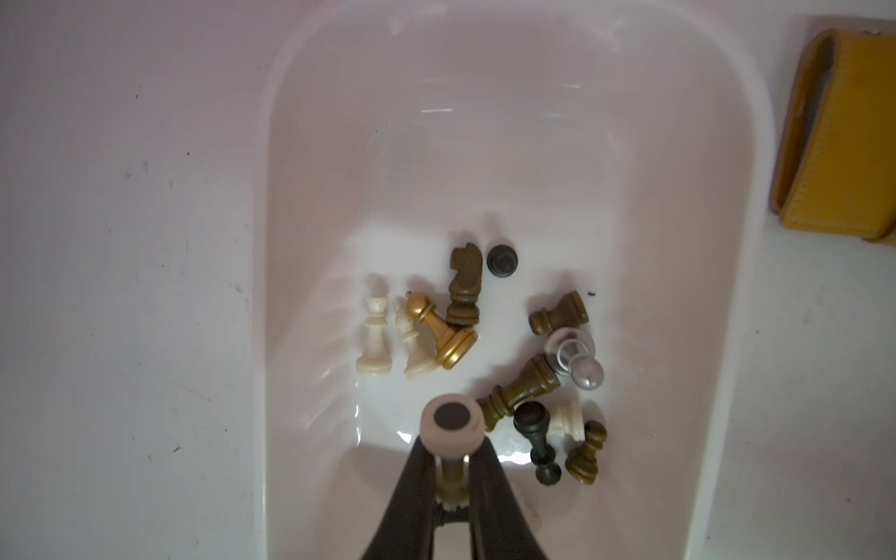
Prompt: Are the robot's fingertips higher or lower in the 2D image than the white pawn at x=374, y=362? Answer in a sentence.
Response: The robot's fingertips are lower in the 2D image.

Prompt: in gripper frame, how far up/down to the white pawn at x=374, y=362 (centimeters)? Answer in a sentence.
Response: It's 2.9 cm down in the gripper's frame.

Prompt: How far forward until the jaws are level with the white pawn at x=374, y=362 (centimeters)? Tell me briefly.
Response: Roughly 6.9 cm ahead of the tips.

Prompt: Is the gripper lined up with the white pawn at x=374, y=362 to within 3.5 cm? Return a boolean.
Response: false

